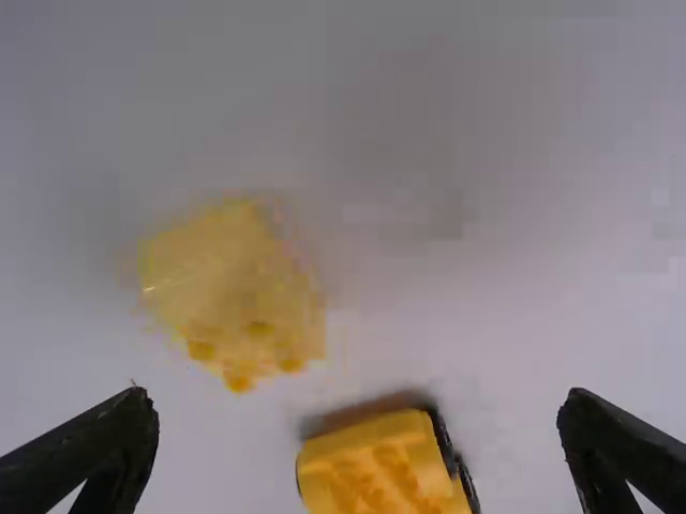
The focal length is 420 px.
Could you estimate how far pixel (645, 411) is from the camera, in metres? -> 0.201 metres
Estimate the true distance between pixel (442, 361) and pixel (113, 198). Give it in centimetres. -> 12.1 centimetres
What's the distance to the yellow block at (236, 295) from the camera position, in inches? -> 4.0 inches
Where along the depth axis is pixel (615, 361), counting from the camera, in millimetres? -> 170 millimetres
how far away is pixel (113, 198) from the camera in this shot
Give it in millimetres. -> 103 millimetres
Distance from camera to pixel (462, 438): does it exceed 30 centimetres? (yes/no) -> No
